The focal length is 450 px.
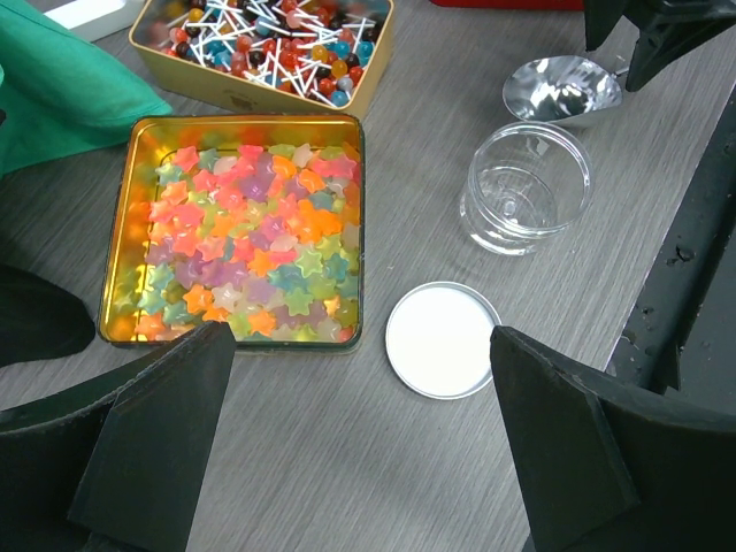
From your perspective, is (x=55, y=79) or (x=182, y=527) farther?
(x=55, y=79)

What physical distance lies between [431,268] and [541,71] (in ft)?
0.566

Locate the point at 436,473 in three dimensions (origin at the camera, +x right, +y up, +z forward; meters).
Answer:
(0.046, -0.134, 0.310)

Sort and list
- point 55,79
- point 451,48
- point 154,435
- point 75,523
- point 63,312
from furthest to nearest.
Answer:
point 451,48, point 63,312, point 55,79, point 154,435, point 75,523

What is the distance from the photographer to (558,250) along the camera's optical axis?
35.2cm

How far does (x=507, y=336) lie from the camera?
0.131m

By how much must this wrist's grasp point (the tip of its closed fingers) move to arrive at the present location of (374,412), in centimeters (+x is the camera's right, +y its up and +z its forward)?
(0.7, -7.7, 17.2)

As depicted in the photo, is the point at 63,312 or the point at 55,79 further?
the point at 63,312

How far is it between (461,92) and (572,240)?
15.9cm

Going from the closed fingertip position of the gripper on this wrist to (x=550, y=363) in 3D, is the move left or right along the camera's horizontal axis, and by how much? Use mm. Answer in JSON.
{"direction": "right", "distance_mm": 45}

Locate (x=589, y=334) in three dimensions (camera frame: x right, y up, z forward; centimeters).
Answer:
(16.4, -4.1, 33.4)

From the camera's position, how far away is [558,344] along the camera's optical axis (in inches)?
13.08

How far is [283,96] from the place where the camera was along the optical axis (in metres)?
0.339

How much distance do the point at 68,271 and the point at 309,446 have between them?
0.234 metres

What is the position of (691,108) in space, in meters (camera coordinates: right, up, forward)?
(0.278, 0.146, 0.384)

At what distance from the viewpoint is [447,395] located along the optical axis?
1.054 ft

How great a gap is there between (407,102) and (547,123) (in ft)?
0.411

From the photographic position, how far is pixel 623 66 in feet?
1.302

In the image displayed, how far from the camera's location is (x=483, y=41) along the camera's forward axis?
1.331ft

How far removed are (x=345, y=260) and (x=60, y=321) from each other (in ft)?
0.668

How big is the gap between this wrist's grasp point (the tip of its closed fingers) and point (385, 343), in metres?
0.187

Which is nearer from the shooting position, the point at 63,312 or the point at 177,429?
the point at 177,429

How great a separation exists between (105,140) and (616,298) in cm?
42.4

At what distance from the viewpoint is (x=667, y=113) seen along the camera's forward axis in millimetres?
383

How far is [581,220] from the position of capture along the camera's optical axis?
35.8 cm

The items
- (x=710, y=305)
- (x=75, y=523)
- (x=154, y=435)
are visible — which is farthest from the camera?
(x=710, y=305)

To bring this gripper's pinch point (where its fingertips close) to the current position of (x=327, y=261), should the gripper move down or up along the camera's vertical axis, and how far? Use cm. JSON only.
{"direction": "up", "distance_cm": 3.1}
